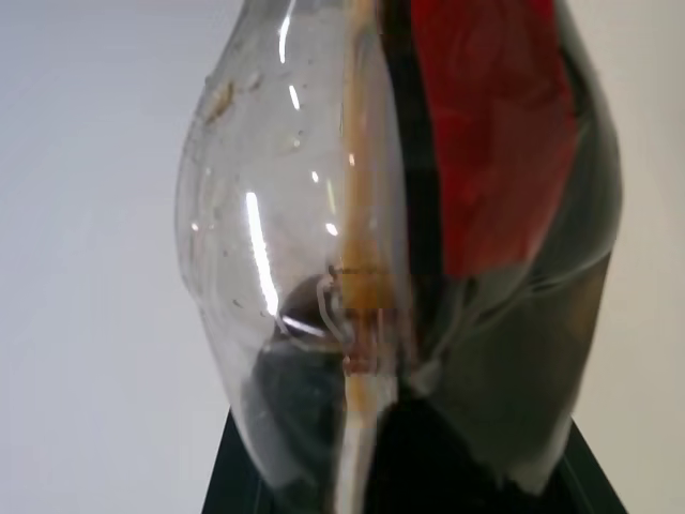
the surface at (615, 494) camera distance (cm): 7.0
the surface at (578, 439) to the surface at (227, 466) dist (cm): 5.7
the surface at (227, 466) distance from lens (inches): 2.4
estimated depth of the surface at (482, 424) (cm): 6.3
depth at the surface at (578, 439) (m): 0.069
